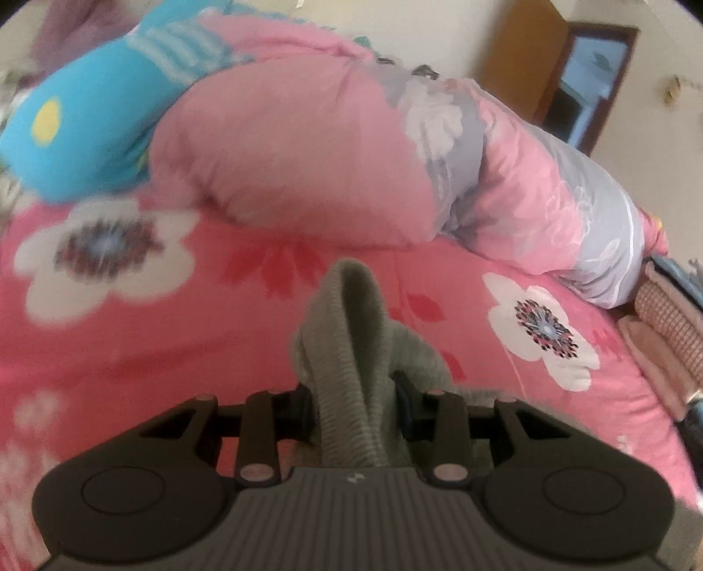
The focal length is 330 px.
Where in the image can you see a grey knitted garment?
[352, 334]

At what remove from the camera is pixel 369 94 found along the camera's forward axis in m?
0.360

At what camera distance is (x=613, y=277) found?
0.515 metres

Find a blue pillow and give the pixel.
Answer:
(75,123)

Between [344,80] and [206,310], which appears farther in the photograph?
[344,80]

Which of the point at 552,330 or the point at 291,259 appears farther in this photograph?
the point at 552,330

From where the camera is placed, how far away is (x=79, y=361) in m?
0.187

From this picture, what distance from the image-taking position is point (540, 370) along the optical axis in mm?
364

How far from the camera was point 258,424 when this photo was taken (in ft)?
0.262

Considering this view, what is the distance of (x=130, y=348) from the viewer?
217 mm

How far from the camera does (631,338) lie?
530mm

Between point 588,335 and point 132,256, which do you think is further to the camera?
point 588,335

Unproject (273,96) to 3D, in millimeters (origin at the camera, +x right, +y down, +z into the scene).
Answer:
(-88, -224, 304)

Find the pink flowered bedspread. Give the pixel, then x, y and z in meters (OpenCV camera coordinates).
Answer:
(132, 352), at (-0.175, 0.041, 0.216)

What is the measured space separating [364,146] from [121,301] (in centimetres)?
31.2

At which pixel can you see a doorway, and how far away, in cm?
[585, 84], 168.7 cm

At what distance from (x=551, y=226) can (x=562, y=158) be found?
0.140 meters

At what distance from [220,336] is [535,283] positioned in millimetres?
540

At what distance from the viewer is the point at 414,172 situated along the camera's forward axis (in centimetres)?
39.7

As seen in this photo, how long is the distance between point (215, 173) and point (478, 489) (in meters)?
0.388

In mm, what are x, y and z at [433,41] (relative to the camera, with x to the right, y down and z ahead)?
(543, -1776, 1686)
